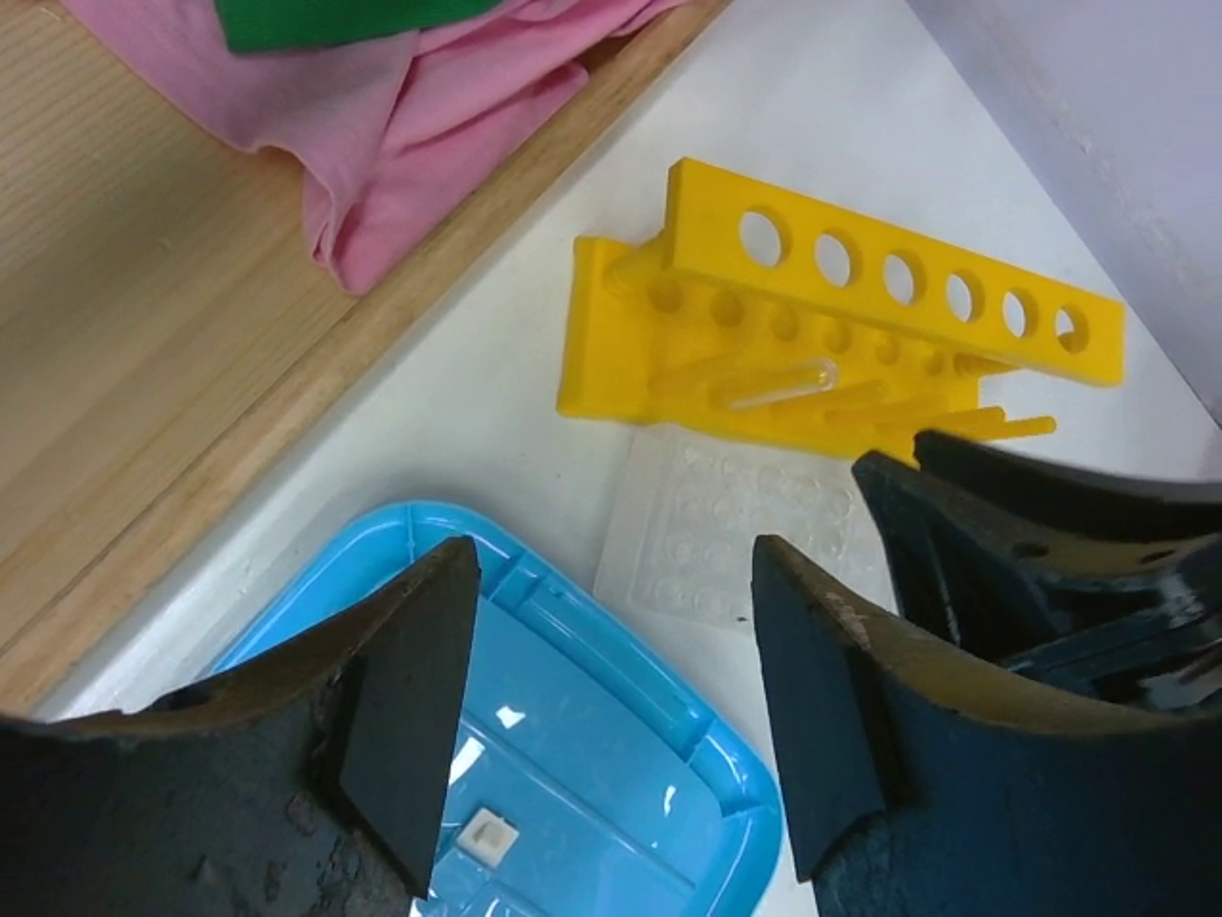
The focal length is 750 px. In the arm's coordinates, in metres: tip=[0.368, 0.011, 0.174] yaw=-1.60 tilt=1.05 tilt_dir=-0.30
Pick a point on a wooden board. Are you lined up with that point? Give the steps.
Wooden board: pixel (176, 335)
Spot straight below the gripper: (444, 549)
Error right in the image ≈ -0.094 m
Error up in the image ≈ 0.074 m
Image right, in the arm's axes = (cos(yaw), sin(yaw)) = (cos(-1.60), sin(-1.60)) = (-0.029, -1.000)
Image up, in the arm's axes = (-sin(yaw), cos(yaw)) = (1.000, -0.029)
Move = error right × image right + error up × image up = -0.094 × (-0.029, -1.000) + 0.074 × (1.000, -0.029) = (0.077, 0.092) m
New position = tip + move = (0.368, 0.011) + (0.077, 0.092) = (0.445, 0.103) m
Length of the move = √(0.077² + 0.092²) = 0.120 m
Lined up (within 0.02 m)? 0.120 ≥ 0.02, so no
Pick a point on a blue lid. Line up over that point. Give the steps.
Blue lid: pixel (642, 810)
Spot straight below the gripper: (444, 549)
Error right in the image ≈ 0.083 m
Error up in the image ≈ -0.111 m
Image right, in the arm's axes = (cos(yaw), sin(yaw)) = (cos(-1.60), sin(-1.60)) = (-0.029, -1.000)
Image up, in the arm's axes = (-sin(yaw), cos(yaw)) = (1.000, -0.029)
Move = error right × image right + error up × image up = 0.083 × (-0.029, -1.000) + (-0.111) × (1.000, -0.029) = (-0.113, -0.080) m
New position = tip + move = (0.368, 0.011) + (-0.113, -0.080) = (0.255, -0.069) m
Length of the move = √((-0.113)² + (-0.080)²) = 0.138 m
Lined up before the move (within 0.02 m)? 0.138 ≥ 0.02, so no
